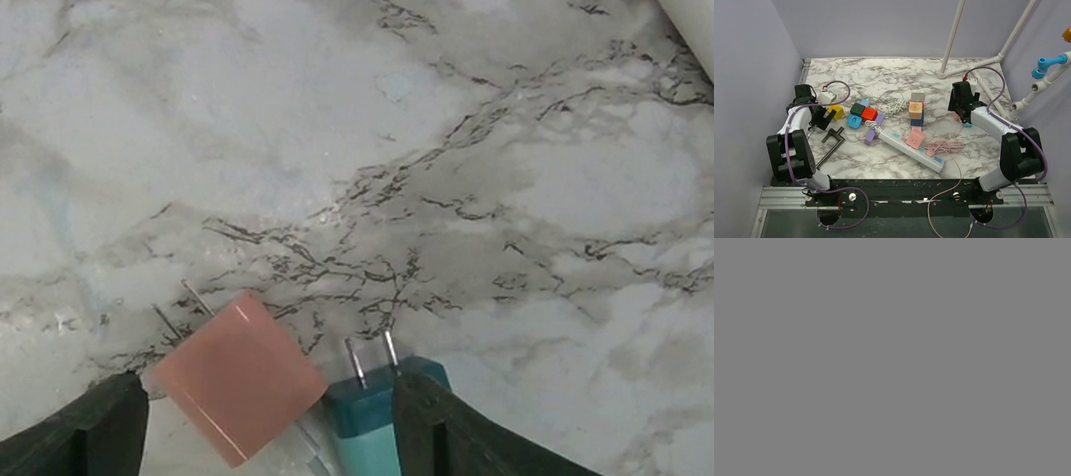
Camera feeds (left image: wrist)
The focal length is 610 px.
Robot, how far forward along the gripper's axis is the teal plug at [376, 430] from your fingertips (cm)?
1.5 cm.

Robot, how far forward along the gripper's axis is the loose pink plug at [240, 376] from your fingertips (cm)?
2.6 cm.

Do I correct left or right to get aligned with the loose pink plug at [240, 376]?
Left, judging by the image.

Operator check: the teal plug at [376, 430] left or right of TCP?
Right, no doubt.

